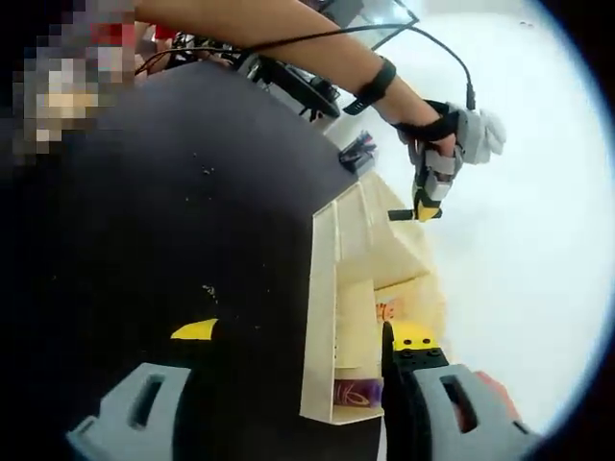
Estimate the distance that separates the black table near 173,212 and the spot at pixel 166,304. Report lengths in inches. Roughly 4.3 inches in a straight line.
depth from camera for the organizer near 360,259
Report lengths in inches. Somewhere near 10.5 inches.
What's the camera depth reading for the purple bottle near 356,392 (inches)? It's about 7.1 inches away.
